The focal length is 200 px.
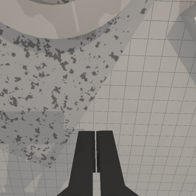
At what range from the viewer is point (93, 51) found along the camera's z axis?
0.148m

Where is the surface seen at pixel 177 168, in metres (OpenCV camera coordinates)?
(0.083, 0.073, 0.207)

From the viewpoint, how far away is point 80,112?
17.3 cm

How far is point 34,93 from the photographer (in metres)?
0.164

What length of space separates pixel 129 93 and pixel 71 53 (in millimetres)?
58

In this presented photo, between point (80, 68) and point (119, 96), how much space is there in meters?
0.041

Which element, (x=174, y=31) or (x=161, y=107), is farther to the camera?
(x=161, y=107)

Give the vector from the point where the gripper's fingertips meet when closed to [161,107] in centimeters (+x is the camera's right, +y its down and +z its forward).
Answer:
(5.7, -1.7, 5.8)

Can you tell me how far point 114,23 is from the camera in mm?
140

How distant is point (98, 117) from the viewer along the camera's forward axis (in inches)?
6.97

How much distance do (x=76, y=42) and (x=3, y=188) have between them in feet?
0.607

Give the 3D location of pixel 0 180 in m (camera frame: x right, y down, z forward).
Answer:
(-0.107, 0.090, 0.212)

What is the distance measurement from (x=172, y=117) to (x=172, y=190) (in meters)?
0.098

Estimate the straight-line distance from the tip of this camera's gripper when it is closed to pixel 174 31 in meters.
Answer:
0.097

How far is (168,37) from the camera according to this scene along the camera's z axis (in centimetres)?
14.6

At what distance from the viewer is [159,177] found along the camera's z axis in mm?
213

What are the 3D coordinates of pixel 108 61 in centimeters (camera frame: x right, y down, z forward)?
(0.8, -2.8, 15.2)

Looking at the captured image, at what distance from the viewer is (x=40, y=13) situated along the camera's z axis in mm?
113

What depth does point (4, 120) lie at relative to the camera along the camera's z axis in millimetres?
176

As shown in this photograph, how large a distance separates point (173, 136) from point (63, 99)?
10.9cm

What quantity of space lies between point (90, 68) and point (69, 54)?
1.9 cm
